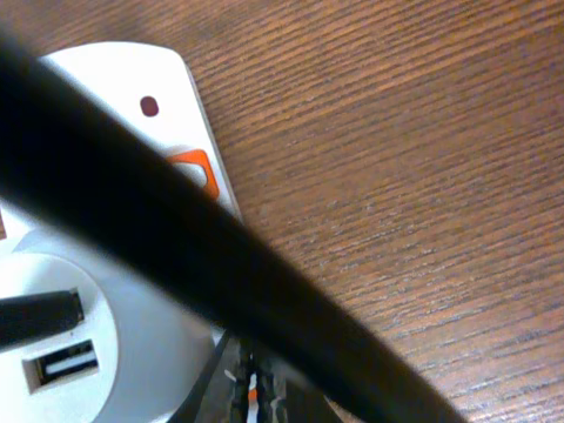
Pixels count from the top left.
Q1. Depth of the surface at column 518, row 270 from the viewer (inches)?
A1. 5.0 in

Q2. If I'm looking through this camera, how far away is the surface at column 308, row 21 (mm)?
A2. 135 mm

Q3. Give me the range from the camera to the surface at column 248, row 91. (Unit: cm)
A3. 13.2 cm

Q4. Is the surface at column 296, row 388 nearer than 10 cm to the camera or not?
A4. Yes

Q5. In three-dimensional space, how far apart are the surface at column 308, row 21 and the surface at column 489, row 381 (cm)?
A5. 13.1 cm

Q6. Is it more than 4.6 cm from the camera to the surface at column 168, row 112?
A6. Yes

